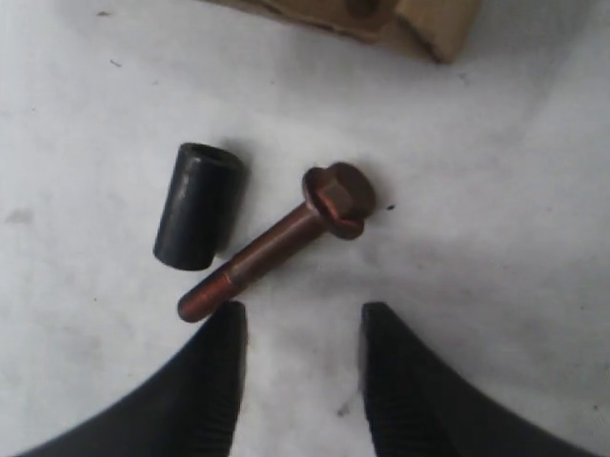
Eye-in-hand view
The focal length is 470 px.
From the loose black sleeve at (196, 205), how far is the bare copper bolt at (277, 244)?
Answer:
about 2.6 cm
Along the viewing direction, how far away is the loose black sleeve at (196, 205)?
Answer:
about 13.0 cm
Please verify whether the lens is less than 5.6 cm from point (214, 139).
Answer:
nope
Say the depth of point (530, 414).
Answer:
about 10.9 cm
Given point (340, 133) and point (204, 437), return the one farther from the camera.
Answer:
point (340, 133)
Report the depth value at the bare copper bolt at (277, 244).
Answer:
about 12.5 cm
How far is point (463, 392) from where the picture was taken?
Answer:
about 7.8 cm
I'd like the distance from the camera to point (202, 344).
Answer:
about 9.2 cm
